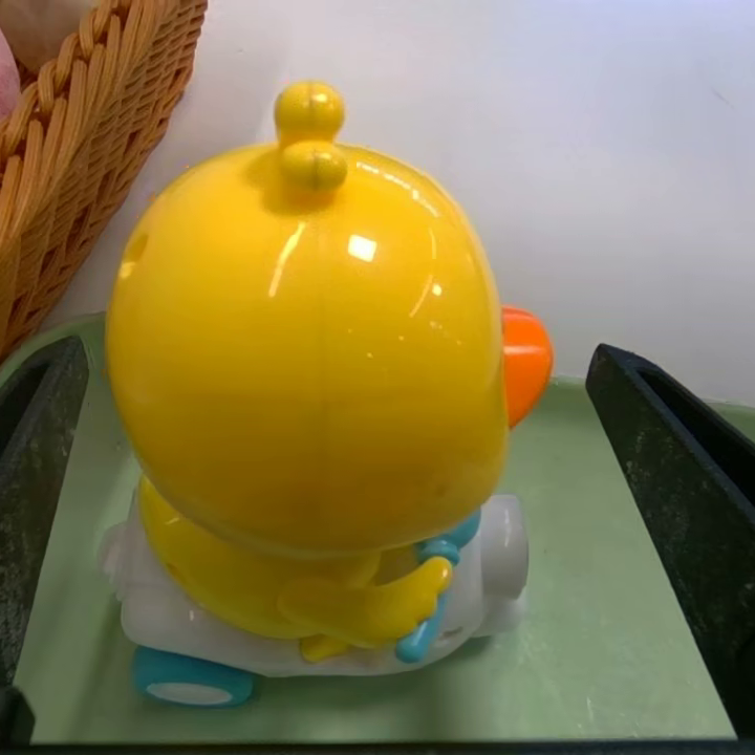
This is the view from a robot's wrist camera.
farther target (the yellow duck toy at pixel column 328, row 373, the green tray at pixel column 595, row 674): the green tray
